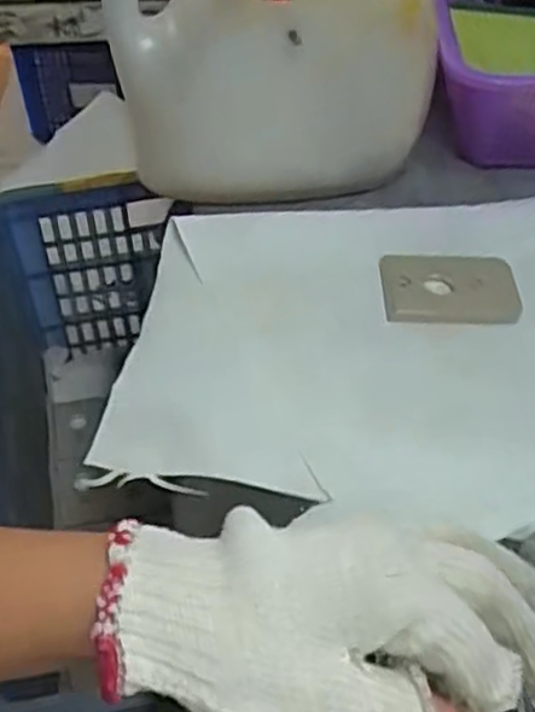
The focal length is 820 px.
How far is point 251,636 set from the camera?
0.260m

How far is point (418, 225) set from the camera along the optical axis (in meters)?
0.518

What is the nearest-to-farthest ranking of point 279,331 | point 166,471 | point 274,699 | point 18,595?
point 274,699 → point 18,595 → point 166,471 → point 279,331

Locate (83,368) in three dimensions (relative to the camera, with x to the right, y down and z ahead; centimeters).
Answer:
(-20.6, 1.3, 91.0)

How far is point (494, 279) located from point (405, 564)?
0.841ft

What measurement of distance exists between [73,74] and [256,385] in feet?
4.492

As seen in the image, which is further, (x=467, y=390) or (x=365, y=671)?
(x=467, y=390)

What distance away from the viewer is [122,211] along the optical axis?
782mm

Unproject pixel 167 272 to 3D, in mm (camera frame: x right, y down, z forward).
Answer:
(-63, -53, 506)

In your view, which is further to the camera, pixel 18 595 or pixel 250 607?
pixel 18 595

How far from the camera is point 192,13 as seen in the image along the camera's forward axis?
45.7cm

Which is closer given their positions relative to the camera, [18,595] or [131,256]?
[18,595]

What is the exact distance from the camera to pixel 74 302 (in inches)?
33.85

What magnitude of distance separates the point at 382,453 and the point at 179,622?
0.571ft

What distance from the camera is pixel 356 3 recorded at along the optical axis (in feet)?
1.463

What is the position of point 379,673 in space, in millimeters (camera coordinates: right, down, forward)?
(36, 101, 272)

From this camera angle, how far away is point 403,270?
19.40 inches

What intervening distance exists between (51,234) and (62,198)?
4.6 cm

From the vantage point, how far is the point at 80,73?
62.97 inches

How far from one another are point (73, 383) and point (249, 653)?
692 mm

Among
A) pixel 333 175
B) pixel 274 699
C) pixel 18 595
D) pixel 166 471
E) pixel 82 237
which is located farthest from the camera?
pixel 82 237

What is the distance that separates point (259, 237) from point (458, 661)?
0.292 meters

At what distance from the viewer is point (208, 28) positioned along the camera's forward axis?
454 mm
